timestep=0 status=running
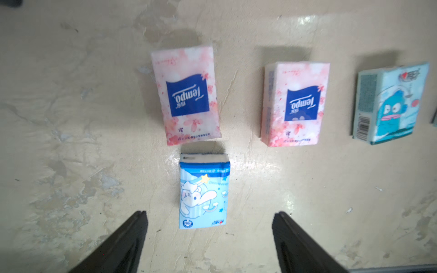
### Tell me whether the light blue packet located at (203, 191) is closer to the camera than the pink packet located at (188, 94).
No

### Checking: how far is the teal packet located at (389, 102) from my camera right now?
0.149m

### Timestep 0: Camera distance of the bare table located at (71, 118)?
0.146m

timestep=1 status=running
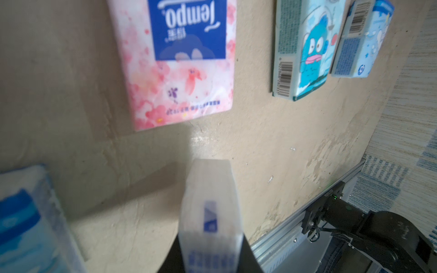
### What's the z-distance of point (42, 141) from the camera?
0.067m

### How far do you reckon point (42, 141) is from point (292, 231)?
0.396m

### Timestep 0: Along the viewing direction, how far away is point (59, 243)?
0.178m

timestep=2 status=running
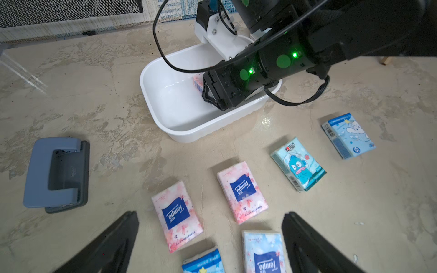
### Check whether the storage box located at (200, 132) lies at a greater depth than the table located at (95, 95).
No

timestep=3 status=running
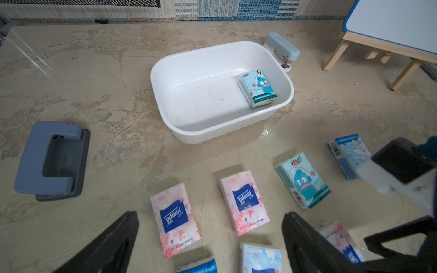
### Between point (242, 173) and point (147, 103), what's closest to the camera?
Point (242, 173)

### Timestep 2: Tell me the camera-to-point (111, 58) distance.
0.374m

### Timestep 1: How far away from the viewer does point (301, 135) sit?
0.203m

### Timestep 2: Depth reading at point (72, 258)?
0.063m

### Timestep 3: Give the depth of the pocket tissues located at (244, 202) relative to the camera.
0.220m

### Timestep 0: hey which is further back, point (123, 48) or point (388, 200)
Point (388, 200)

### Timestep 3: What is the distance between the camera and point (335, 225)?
0.223m

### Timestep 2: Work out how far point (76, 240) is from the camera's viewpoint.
0.222m

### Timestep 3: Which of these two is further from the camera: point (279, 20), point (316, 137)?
Point (279, 20)

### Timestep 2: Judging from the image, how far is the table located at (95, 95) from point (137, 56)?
0.131m

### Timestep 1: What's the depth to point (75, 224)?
0.086m

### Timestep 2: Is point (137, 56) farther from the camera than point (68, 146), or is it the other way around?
Point (137, 56)

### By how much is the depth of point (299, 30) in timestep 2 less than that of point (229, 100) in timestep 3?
0.186m

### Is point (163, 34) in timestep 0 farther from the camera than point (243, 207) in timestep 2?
No

